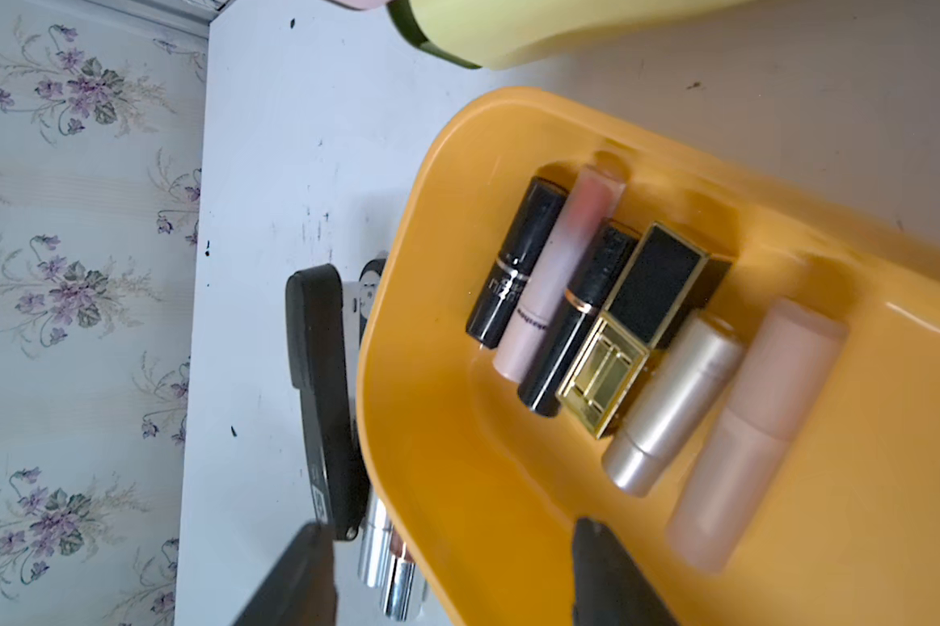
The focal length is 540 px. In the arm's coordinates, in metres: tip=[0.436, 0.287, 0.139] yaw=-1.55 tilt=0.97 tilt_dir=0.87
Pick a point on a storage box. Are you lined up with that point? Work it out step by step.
Storage box: at (922, 518)
Where the gripper would land if it went straight down: (712, 449)
Error right in the image ≈ 0.047 m
Error up in the image ≈ -0.012 m
Image right, in the arm's axes = (cos(yaw), sin(yaw)) = (cos(-1.55), sin(-1.55)) = (0.021, -1.000)
Image up, in the arm's axes = (-sin(yaw), cos(yaw)) = (1.000, 0.021)
Move = error right × image right + error up × image up = 0.047 × (0.021, -1.000) + (-0.012) × (1.000, 0.021) = (-0.011, -0.047) m
New position = tip + move = (0.436, 0.287) + (-0.011, -0.047) = (0.425, 0.240) m
Distance to move = √((-0.011)² + (-0.047)²) = 0.048 m
Lined up (within 0.02 m)? 0.048 ≥ 0.02, so no
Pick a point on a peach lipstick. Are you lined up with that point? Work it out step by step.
Peach lipstick: at (752, 433)
Where the gripper would land if it went straight down: (712, 449)
Error right in the image ≈ 0.011 m
Error up in the image ≈ 0.007 m
Image right, in the arm's axes = (cos(yaw), sin(yaw)) = (cos(-1.55), sin(-1.55)) = (0.021, -1.000)
Image up, in the arm's axes = (-sin(yaw), cos(yaw)) = (1.000, 0.021)
Move = error right × image right + error up × image up = 0.011 × (0.021, -1.000) + 0.007 × (1.000, 0.021) = (0.007, -0.011) m
New position = tip + move = (0.436, 0.287) + (0.007, -0.011) = (0.443, 0.276) m
Distance to move = √(0.007² + (-0.011)²) = 0.013 m
Lined up (within 0.02 m)? 0.013 < 0.02, so yes
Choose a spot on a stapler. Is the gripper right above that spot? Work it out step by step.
Stapler: at (321, 367)
Where the gripper would land if it went straight down: (712, 449)
Error right in the image ≈ -0.202 m
Error up in the image ≈ 0.008 m
Image right, in the arm's axes = (cos(yaw), sin(yaw)) = (cos(-1.55), sin(-1.55)) = (0.021, -1.000)
Image up, in the arm's axes = (-sin(yaw), cos(yaw)) = (1.000, 0.021)
Move = error right × image right + error up × image up = -0.202 × (0.021, -1.000) + 0.008 × (1.000, 0.021) = (0.004, 0.202) m
New position = tip + move = (0.436, 0.287) + (0.004, 0.202) = (0.440, 0.489) m
Distance to move = √(0.004² + 0.202²) = 0.202 m
Lined up (within 0.02 m)? 0.202 ≥ 0.02, so no
